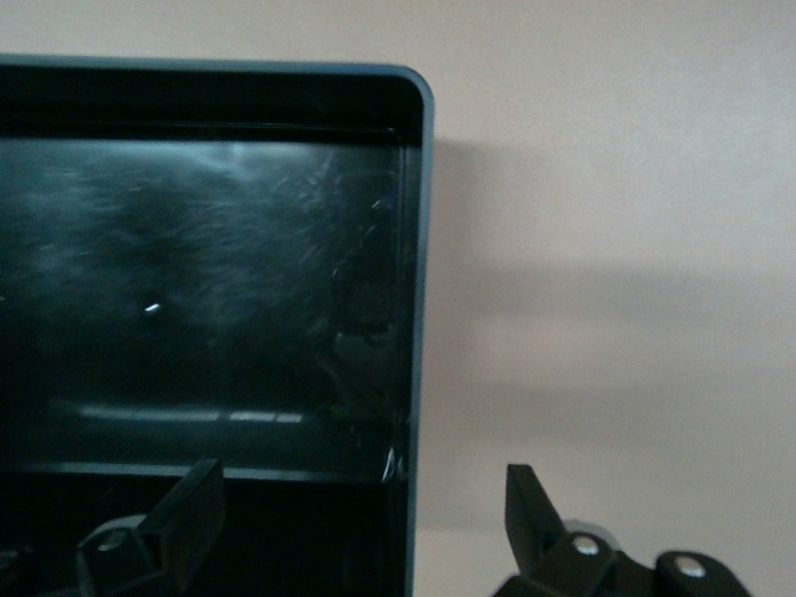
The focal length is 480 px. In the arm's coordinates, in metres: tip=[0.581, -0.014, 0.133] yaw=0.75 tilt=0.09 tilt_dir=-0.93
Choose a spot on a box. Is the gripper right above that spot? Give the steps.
Box: at (214, 223)
Where the gripper would land: (383, 352)
Error right in the image ~ -0.098 m
Error up in the image ~ 0.080 m
Image right, in the arm's axes = (cos(yaw), sin(yaw)) = (cos(0.75), sin(0.75)) = (0.732, 0.682)
Image up, in the arm's axes = (-sin(yaw), cos(yaw)) = (-0.682, 0.732)
Move = error right * image right + error up * image up = -0.098 * (0.732, 0.682) + 0.080 * (-0.682, 0.732) = (-0.126, -0.008) m
Target = tip + move = (0.581, -0.014) + (-0.126, -0.008) = (0.455, -0.022) m
Length of the move = sqrt((-0.126)**2 + (-0.008)**2) = 0.126 m
Lined up (within 0.02 m)? 0.126 >= 0.02, so no
